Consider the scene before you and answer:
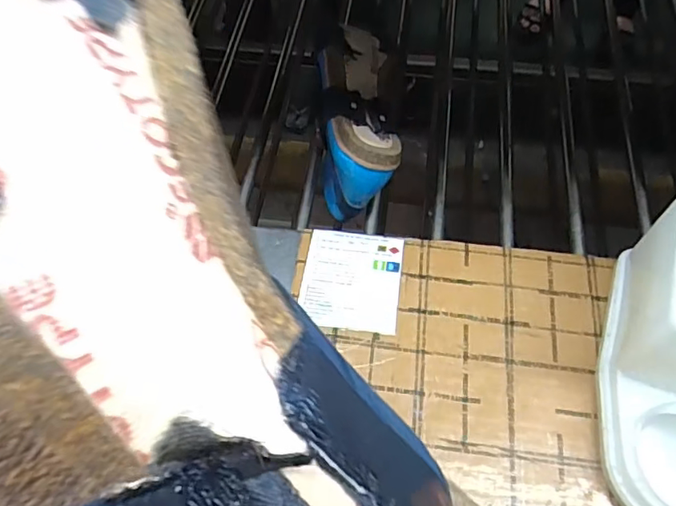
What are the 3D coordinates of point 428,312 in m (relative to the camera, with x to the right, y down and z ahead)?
(0.069, 0.045, 0.411)

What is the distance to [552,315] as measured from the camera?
0.408 metres

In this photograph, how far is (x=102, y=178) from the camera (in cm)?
8.3

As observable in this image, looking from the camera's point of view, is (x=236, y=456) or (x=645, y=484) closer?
(x=236, y=456)

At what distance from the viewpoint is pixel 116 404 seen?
7.6 centimetres

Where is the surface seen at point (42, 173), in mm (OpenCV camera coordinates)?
(-42, -11, 77)

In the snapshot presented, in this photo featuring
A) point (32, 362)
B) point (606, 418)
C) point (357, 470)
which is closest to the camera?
point (32, 362)

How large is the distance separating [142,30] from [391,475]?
0.096 m

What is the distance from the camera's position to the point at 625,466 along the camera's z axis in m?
0.331

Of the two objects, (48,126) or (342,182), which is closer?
(48,126)

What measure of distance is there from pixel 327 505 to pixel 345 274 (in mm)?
337

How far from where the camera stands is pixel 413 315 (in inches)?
16.14

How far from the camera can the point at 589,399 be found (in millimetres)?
373

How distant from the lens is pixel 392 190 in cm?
84.2

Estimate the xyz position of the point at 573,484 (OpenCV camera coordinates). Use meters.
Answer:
(0.151, 0.149, 0.347)

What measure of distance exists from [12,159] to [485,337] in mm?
368

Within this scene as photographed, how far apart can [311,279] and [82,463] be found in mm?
355

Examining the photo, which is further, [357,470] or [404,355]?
[404,355]

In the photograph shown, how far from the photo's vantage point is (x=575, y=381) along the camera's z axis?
38.2cm

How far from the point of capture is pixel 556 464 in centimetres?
35.4

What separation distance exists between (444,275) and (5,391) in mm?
383

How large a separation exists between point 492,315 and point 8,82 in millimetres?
375

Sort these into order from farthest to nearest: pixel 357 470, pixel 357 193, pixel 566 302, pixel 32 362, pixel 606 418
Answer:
1. pixel 357 193
2. pixel 566 302
3. pixel 606 418
4. pixel 357 470
5. pixel 32 362
